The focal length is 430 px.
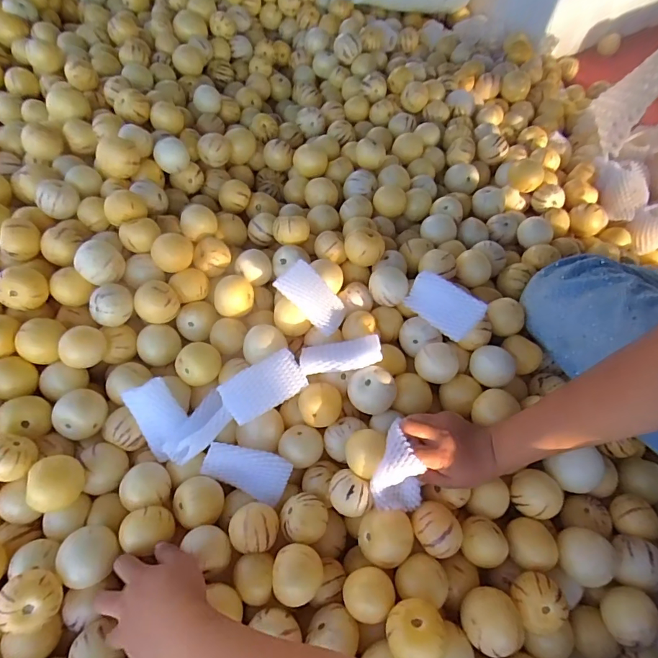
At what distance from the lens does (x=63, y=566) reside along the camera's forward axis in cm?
43.6

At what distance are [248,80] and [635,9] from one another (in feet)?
3.654

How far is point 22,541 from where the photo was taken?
1.569 feet

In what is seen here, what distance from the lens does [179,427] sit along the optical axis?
0.506 m

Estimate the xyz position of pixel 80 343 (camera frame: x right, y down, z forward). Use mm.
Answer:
(-307, 18, 533)

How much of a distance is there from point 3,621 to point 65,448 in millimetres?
176

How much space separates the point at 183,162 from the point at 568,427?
0.636 metres

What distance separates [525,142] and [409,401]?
614 mm

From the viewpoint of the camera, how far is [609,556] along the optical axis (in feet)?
1.552

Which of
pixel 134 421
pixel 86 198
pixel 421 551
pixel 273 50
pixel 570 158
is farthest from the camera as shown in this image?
pixel 273 50

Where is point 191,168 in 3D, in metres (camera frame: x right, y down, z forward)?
(-0.224, -0.262, 0.704)

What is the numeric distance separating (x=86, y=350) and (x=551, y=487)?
0.581m

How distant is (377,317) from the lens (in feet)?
2.012

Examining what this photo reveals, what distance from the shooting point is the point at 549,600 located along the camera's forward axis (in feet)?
1.432

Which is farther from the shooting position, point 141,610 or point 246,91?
point 246,91

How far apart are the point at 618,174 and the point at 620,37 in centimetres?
77.0

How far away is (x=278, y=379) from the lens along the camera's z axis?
532 mm

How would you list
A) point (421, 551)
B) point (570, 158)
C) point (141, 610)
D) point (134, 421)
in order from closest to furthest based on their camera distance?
point (141, 610) → point (421, 551) → point (134, 421) → point (570, 158)

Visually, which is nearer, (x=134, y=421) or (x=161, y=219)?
(x=134, y=421)

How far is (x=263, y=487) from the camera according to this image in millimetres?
510

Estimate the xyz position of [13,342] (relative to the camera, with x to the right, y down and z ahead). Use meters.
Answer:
(-0.391, 0.017, 0.534)

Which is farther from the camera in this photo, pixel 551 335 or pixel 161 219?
pixel 161 219

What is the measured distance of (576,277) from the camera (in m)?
0.547
